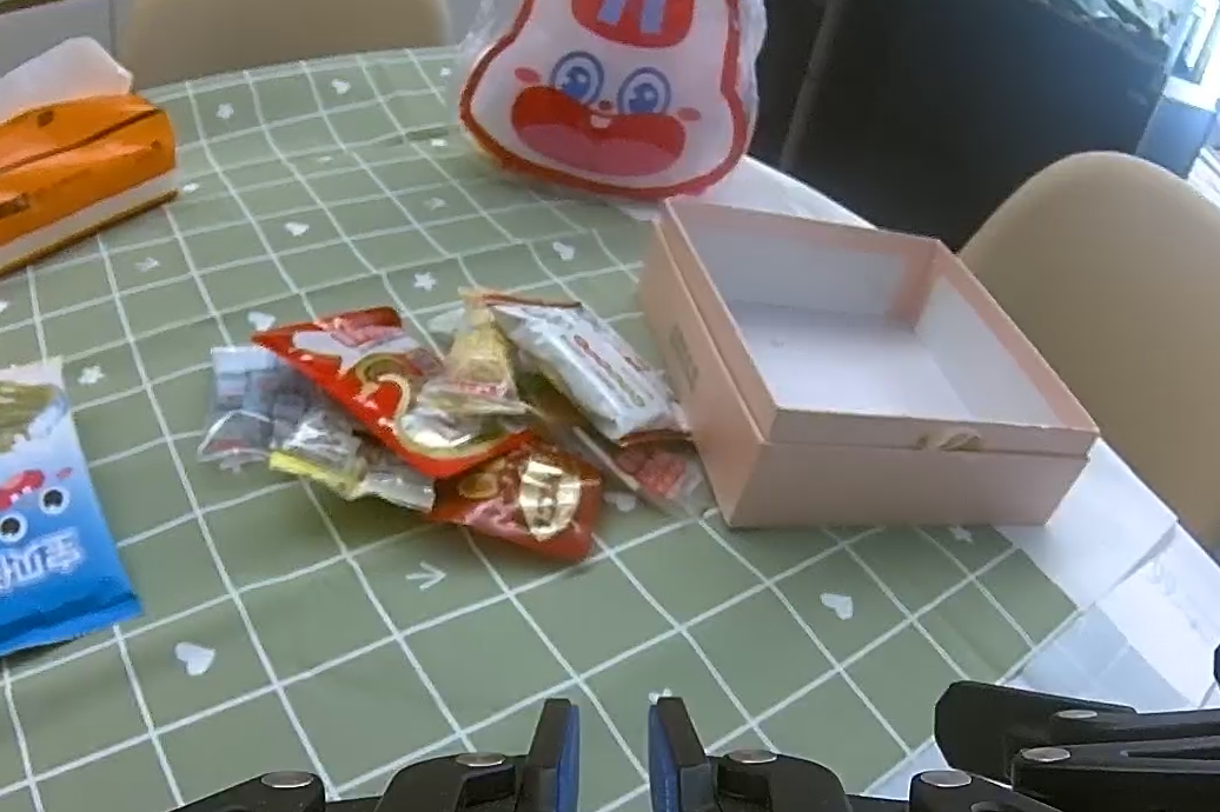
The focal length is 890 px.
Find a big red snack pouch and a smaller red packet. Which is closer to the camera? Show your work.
Big red snack pouch: pixel (610, 50), depth ≈ 54.2 cm
Smaller red packet: pixel (538, 496), depth ≈ 37.6 cm
Comparison: 37.6 < 54.2
Closer: smaller red packet
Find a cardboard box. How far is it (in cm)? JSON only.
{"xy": [846, 373], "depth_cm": 51.7}
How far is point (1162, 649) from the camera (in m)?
0.405
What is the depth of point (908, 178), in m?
2.282
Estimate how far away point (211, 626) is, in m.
0.315
